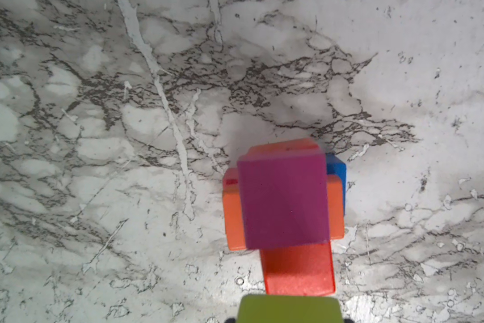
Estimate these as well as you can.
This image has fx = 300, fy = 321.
Operator: Wider than 0.59 inches? I mean the magenta cube at column 281, row 179. True or false?
Robot: True
Operator: Compute the depth of the magenta cube at column 281, row 179 in camera coordinates. In inches, please.
Robot: About 4.0 inches
